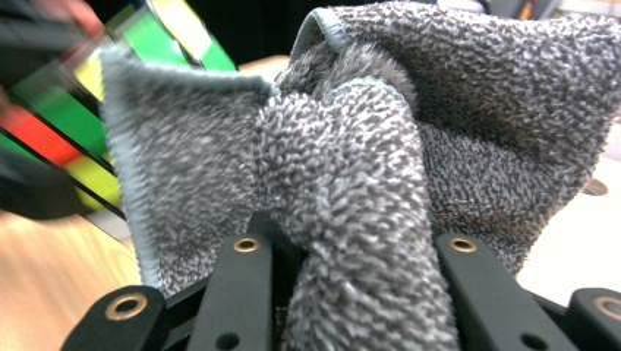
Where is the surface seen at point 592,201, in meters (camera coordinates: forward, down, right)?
(0.332, 0.027, 0.297)

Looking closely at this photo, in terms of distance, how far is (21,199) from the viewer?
0.298ft

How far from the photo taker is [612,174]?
37.2cm

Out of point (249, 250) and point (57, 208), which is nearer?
point (249, 250)

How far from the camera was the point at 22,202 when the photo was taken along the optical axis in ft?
0.299

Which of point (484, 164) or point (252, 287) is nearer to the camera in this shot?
point (252, 287)

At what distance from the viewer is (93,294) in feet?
0.728

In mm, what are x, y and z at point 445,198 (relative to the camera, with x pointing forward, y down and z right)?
(96, 7, 41)

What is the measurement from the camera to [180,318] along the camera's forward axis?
0.221 feet

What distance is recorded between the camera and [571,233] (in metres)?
0.293

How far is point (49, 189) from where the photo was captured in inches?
3.66

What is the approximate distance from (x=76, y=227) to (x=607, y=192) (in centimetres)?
52.9

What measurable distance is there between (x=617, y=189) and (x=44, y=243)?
1.853 feet

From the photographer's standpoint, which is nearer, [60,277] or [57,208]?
[57,208]

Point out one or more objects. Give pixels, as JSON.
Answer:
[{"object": "grey towel", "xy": [352, 183]}]

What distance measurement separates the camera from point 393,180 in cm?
6.3

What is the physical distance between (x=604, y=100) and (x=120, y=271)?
11.13 inches
